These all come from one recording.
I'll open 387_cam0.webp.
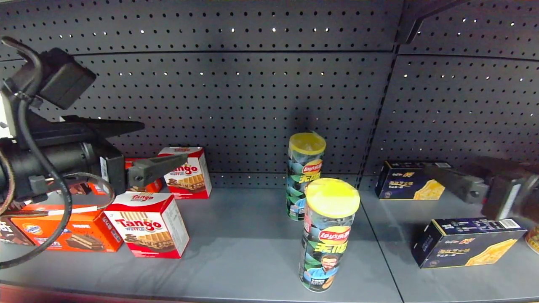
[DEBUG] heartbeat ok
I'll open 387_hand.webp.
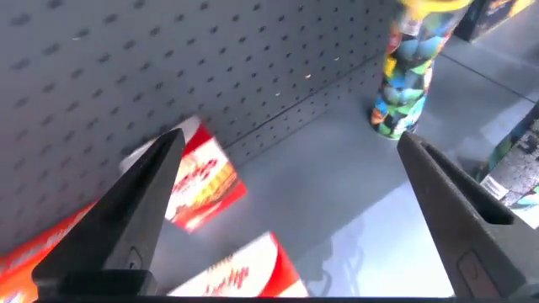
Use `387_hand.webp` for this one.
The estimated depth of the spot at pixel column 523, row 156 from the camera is 262 mm.
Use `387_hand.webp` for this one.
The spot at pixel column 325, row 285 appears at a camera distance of 316 mm.
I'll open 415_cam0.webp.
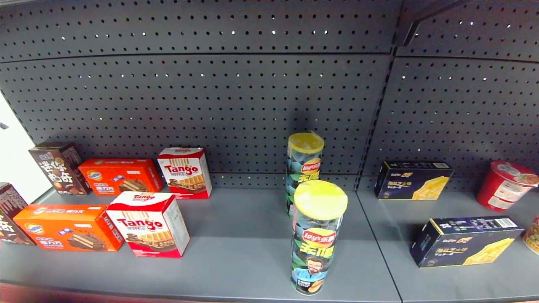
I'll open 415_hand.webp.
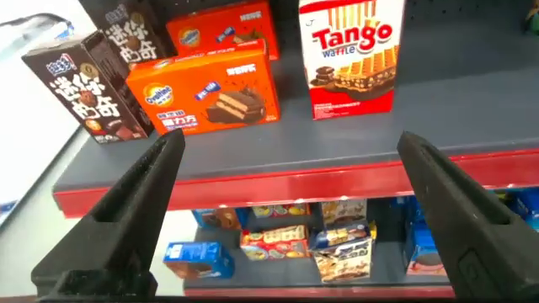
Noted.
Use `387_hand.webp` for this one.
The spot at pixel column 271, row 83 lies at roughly 362 mm from the camera.
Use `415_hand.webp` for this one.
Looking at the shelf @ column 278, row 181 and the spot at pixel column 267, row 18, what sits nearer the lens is the shelf @ column 278, row 181.
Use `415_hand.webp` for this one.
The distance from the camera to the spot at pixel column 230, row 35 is 464 mm.
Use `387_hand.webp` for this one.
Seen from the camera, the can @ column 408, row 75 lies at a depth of 307 mm.
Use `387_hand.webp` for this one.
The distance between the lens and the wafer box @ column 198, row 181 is 333 mm.
